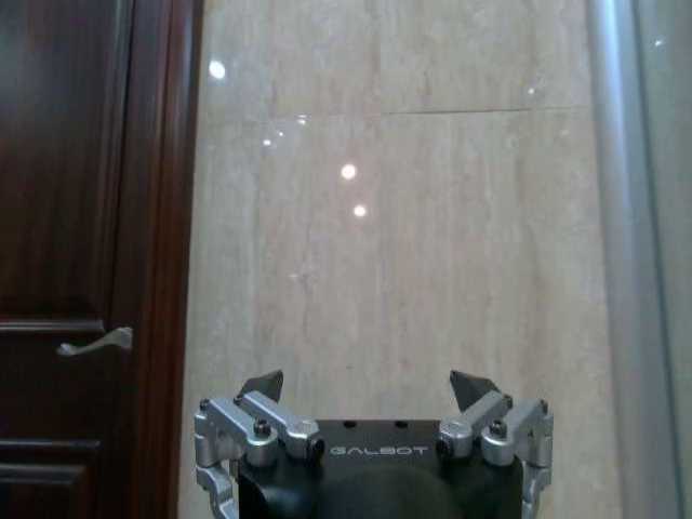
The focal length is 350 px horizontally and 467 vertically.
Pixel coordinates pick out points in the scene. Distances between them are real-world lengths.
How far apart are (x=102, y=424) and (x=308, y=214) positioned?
0.428m

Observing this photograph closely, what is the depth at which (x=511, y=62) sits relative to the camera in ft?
1.494

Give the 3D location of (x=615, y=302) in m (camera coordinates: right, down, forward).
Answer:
(0.309, 0.031, 0.403)

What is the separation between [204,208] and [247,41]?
0.616 feet

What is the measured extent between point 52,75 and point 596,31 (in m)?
0.876

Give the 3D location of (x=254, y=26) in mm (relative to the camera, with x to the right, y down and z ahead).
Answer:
(-134, -256, 496)

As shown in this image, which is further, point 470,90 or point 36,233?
point 36,233

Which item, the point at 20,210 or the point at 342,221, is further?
the point at 20,210

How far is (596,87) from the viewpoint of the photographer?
1.434ft

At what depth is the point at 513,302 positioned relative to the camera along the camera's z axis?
16.61 inches

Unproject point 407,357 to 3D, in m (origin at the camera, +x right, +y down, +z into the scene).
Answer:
(0.070, 0.083, 0.426)

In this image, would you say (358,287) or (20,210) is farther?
(20,210)

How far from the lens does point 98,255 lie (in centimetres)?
58.6

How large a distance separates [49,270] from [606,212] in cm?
84.0

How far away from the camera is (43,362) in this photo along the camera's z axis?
0.575m

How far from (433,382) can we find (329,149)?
0.846 feet

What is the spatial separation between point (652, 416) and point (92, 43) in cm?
93.0

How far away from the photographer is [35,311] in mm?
586

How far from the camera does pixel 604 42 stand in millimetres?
430

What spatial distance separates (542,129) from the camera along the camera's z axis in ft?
1.451

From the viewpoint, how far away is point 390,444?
0.132m
